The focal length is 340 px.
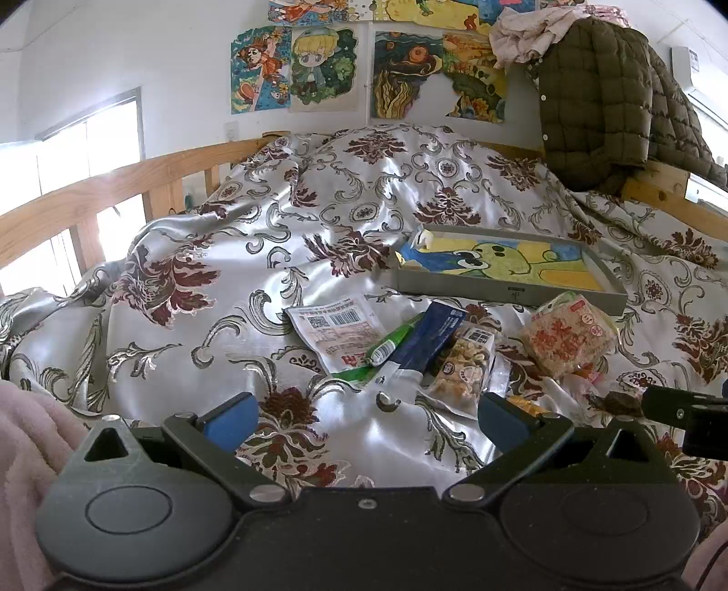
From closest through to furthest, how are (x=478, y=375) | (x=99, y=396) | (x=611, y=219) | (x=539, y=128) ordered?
(x=99, y=396), (x=478, y=375), (x=611, y=219), (x=539, y=128)

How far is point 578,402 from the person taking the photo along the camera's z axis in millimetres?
279

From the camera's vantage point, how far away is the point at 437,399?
261 mm

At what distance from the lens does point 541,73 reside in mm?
793

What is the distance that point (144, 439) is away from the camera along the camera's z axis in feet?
0.242

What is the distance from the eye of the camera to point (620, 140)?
62.4 centimetres

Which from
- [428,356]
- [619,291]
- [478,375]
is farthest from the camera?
[619,291]

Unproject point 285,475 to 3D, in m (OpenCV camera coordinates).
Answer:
(-0.053, 0.103, 0.195)

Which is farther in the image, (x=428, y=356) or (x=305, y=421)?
(x=428, y=356)

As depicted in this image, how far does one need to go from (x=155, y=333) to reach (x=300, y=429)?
152 millimetres

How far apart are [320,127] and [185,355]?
3.889 feet

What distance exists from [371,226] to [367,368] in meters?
0.409

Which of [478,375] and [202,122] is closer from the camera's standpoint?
[478,375]

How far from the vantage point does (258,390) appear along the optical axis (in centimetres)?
23.2

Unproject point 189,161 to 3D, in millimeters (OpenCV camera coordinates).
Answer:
(-373, -318, 585)

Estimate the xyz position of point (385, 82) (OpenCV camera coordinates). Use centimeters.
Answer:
(6.1, -86.2, 105.5)

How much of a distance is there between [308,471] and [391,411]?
7.5 cm

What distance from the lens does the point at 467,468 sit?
0.724 ft

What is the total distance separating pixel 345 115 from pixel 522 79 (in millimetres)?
724

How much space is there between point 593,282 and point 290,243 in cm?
50.6

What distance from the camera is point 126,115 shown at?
1.067m

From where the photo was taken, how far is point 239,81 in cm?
104.3
